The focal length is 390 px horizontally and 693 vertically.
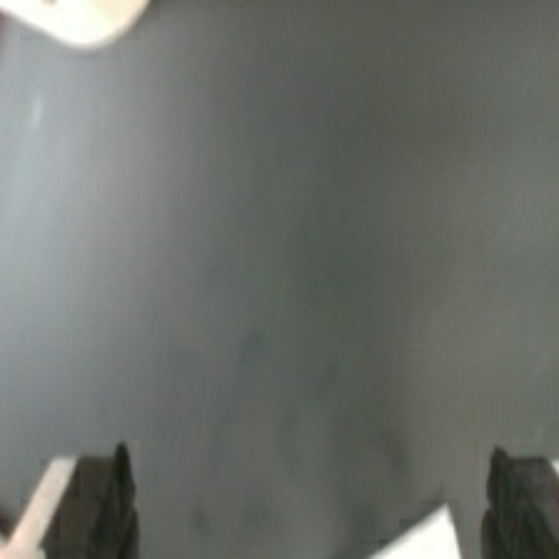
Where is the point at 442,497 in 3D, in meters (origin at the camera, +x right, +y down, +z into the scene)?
(0.088, 0.069, 0.219)

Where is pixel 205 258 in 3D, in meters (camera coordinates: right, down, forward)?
(-0.039, -0.005, 0.195)

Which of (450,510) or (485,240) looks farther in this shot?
(450,510)

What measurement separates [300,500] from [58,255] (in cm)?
14.4

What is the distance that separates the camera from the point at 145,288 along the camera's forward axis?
0.20 m

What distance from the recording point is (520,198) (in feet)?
0.63

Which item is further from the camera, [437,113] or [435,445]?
[435,445]

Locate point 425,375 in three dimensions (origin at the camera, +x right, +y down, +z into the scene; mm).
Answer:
(74, 30, 206)

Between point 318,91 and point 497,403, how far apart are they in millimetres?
132

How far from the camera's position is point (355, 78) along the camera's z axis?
0.596ft

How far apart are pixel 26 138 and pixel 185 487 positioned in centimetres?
12.6

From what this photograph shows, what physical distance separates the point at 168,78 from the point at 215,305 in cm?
6.5

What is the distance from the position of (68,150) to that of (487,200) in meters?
0.20

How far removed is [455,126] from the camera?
18.5 centimetres

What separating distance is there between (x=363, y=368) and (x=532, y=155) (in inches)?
3.88

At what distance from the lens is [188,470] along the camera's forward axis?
8.47 inches

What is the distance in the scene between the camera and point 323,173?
0.19 m

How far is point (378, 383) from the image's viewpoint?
207mm

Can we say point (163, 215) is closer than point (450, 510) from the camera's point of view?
Yes

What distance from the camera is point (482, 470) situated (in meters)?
0.22

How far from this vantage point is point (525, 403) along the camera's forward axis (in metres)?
0.21
